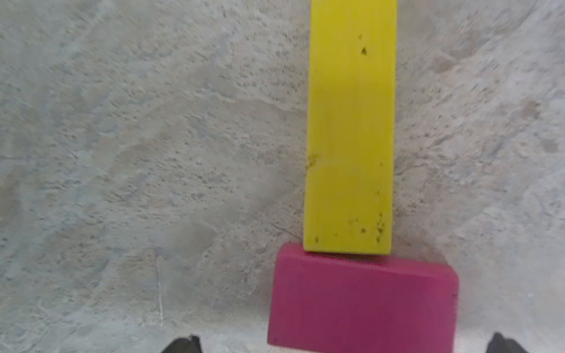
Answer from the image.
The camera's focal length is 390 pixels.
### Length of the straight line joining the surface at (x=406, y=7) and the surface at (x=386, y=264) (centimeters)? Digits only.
8.0

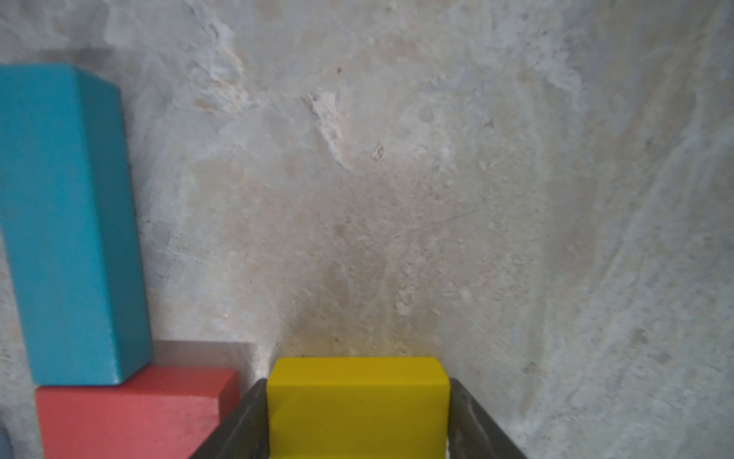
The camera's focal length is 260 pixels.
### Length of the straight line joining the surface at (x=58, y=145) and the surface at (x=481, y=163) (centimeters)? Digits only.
13.1

